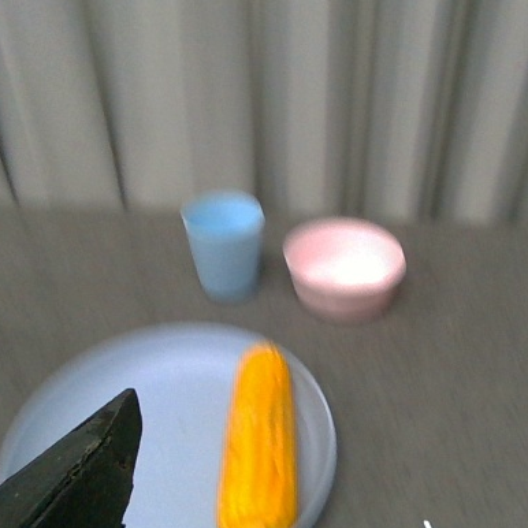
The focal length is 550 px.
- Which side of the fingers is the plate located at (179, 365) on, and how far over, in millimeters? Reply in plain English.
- Lining my fingers up with the plate located at (179, 365) takes a sideways move of 118 mm to the left.
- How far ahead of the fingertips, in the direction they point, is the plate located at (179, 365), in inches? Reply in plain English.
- For the fingertips to be even with the plate located at (179, 365), the arm must advance 11.2 in.
